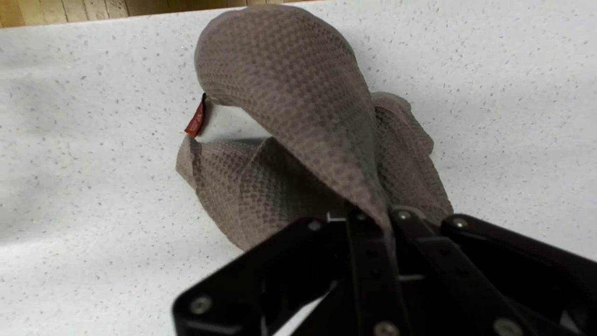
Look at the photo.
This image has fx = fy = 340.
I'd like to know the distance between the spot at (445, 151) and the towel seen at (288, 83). around 243 mm
